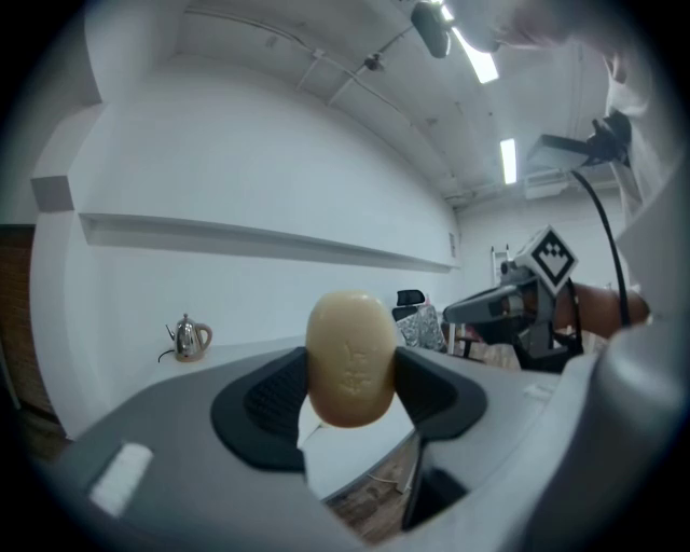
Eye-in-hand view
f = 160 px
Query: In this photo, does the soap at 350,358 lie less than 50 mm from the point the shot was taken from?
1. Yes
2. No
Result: 2.
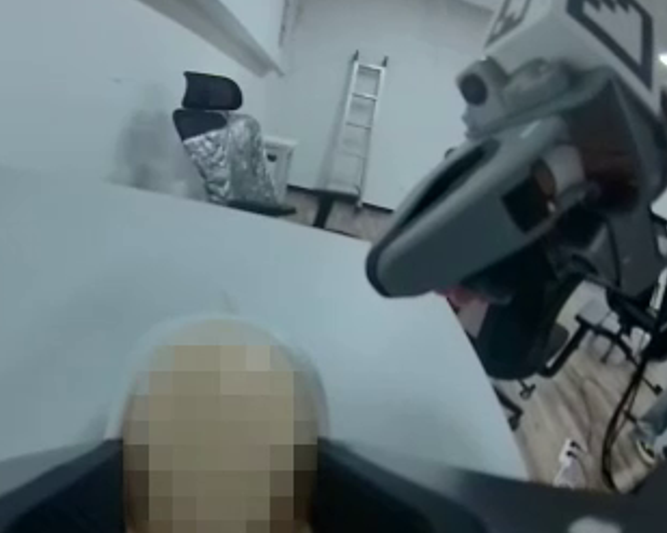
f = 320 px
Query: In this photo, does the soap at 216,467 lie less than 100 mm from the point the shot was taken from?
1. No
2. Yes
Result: 2.
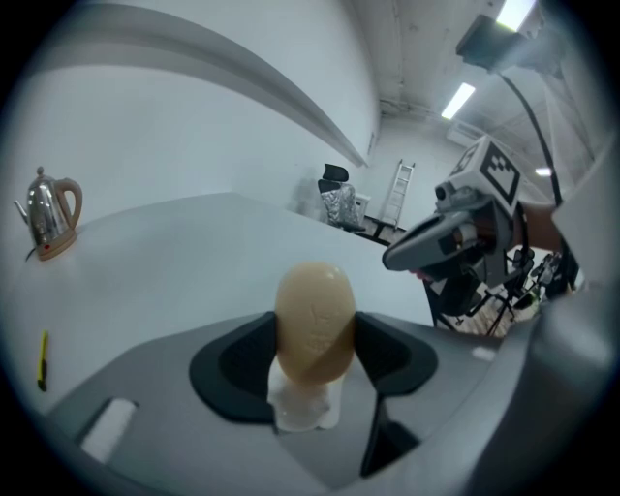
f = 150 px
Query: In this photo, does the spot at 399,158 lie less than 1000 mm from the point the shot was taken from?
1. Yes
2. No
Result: 2.
